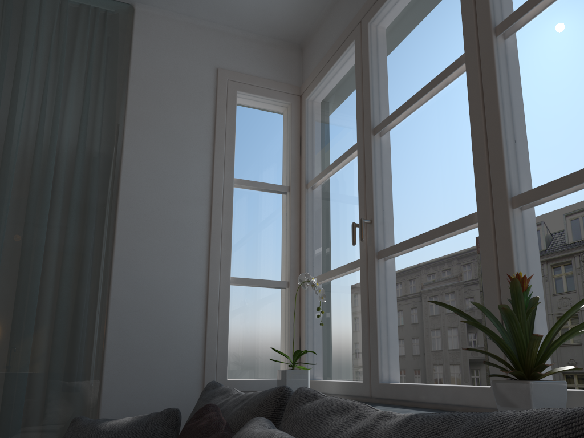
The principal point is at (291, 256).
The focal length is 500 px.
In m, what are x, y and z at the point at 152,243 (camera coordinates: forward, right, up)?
(2.42, -0.67, 0.06)

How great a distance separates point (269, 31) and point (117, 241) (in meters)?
1.46

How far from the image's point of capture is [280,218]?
3106 cm

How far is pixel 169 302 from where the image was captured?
239 cm

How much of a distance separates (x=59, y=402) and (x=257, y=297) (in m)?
28.4

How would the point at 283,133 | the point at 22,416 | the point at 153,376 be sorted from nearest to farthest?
the point at 22,416, the point at 153,376, the point at 283,133

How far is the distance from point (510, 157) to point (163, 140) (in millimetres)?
16880

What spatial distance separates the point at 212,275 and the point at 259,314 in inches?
1105

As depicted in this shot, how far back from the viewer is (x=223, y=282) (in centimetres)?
251

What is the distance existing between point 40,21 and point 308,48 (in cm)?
138

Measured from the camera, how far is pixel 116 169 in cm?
243

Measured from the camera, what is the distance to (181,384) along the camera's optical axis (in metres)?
2.34

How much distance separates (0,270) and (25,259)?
0.11 meters

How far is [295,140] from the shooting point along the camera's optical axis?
112 inches

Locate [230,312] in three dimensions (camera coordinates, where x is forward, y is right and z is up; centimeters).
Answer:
(2978, -362, -327)

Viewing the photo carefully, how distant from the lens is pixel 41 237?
88.3 inches

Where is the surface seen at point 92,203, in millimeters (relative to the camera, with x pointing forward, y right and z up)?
(2356, -931, 248)

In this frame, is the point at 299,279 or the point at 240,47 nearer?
the point at 299,279

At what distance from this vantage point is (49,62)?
241 centimetres

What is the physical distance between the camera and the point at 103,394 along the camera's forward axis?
2.21 metres

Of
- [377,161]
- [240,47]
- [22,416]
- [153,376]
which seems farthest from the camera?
[377,161]

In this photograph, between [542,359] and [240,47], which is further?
[240,47]
